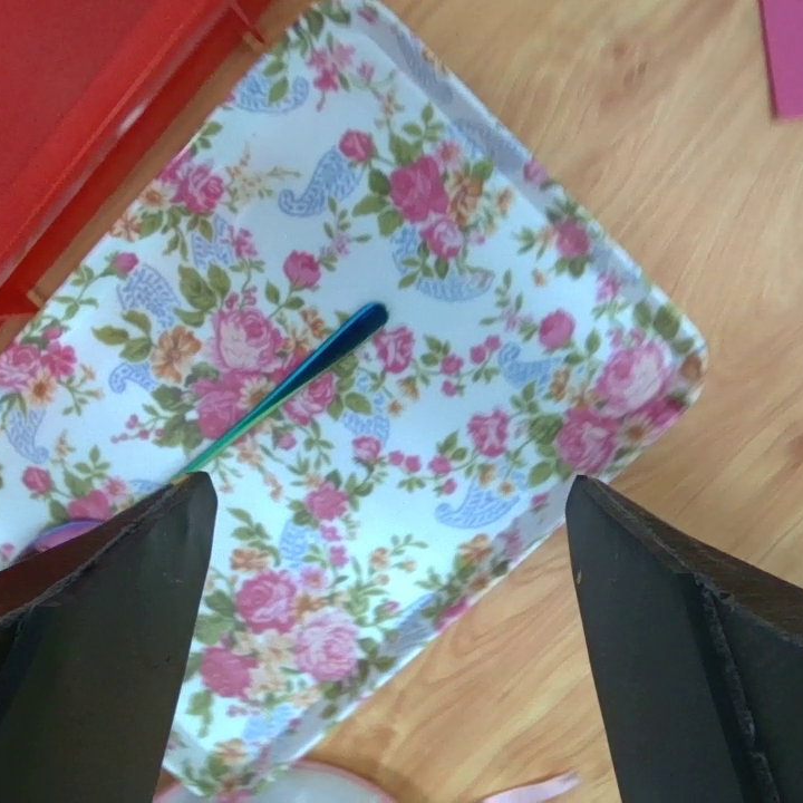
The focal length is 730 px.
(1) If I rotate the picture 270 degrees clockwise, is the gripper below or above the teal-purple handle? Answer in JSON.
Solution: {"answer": "above"}
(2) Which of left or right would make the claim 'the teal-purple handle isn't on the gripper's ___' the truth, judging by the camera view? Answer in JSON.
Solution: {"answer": "right"}
